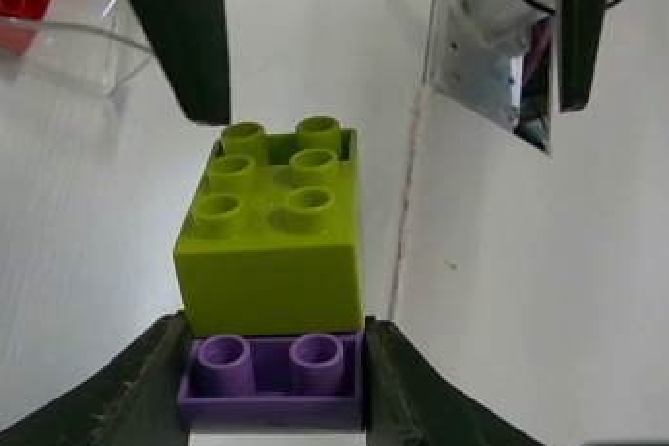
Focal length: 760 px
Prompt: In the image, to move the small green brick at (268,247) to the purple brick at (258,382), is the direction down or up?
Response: down

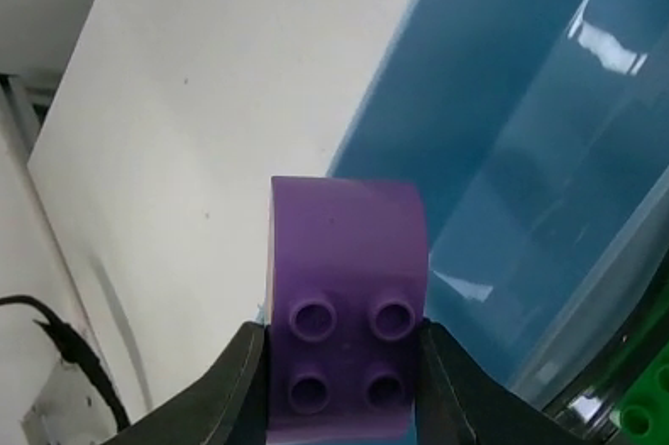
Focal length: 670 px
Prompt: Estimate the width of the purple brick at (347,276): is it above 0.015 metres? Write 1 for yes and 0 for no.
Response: 1

